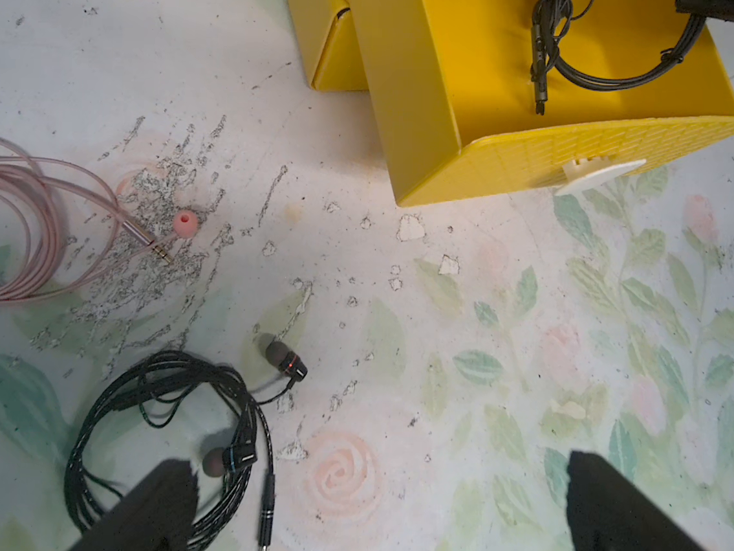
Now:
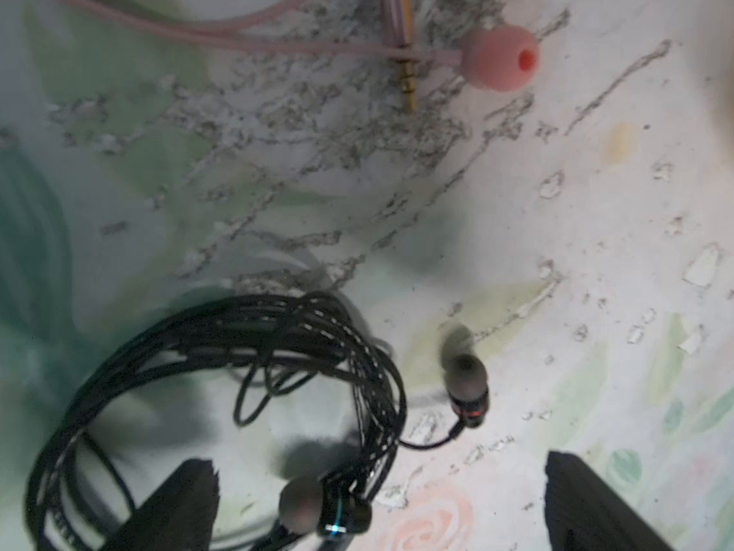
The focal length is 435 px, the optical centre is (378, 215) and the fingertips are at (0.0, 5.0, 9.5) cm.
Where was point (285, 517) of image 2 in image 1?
[210, 475]
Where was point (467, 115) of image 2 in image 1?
[201, 249]
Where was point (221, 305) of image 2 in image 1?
[122, 379]
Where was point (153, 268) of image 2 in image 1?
[90, 381]
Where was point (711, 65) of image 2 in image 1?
[318, 157]
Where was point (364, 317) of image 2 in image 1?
[204, 356]
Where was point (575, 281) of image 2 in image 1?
[323, 279]
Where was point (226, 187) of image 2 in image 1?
[107, 334]
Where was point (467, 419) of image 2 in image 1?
[291, 372]
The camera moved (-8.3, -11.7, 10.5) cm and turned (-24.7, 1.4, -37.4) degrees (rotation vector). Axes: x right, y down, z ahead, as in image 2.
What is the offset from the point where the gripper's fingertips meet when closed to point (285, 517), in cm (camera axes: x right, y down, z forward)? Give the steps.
Match in image 1: (210, 475)
Lens distortion: small
Without the rotation = (210, 475) rotated by (24.7, -1.4, 37.4) degrees = (156, 135)
Parallax in y = 135 - 517 = -382 px
Pixels from centre = 135 - 215 = -80 px
Depth = (focal length * move down - pixels from centre * move ahead) / parallax = (435 * (-11.7) - (-80) * 10.5) / (-382) = (-5089.5 - (-840)) / (-382) = -4249.5 / (-382) = 11.1 cm
Right of the camera: about -2.4 cm
Down from the camera: about 7.2 cm
From the fingertips = (right, down, depth) - fingertips = (-2.4, 7.2, 11.1) - (0.0, 5.0, 9.5) = (-2.4, 2.2, 1.6) cm
Is that point where the fingertips would close? no
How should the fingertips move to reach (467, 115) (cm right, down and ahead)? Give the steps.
Match in image 1: (201, 249)
Lens distortion: small
Without the rotation = (201, 249) rotated by (24.7, -1.4, 37.4) degrees = (250, -71)
Parallax in x = 250 - 467 = -217 px
Pixels from centre = 250 - 378 = -128 px
Depth = (focal length * move right - pixels from centre * move ahead) / parallax = (435 * (-8.3) - (-128) * 10.5) / (-217) = (-3610.5 - (-1344)) / (-217) = -2266.5 / (-217) = 10.4 cm
Right of the camera = (x - centre x) * depth / focal length = (467 - 378) * 10.4 / 435 = 2.1 cm
Down from the camera = (y - centre y) * depth / focal length = (115 - 215) * 10.4 / 435 = -2.4 cm
From the fingertips = (right, down, depth) - fingertips = (2.1, -2.4, 10.4) - (0.0, 5.0, 9.5) = (2.1, -7.4, 0.9) cm
Is that point where the fingertips would close? no
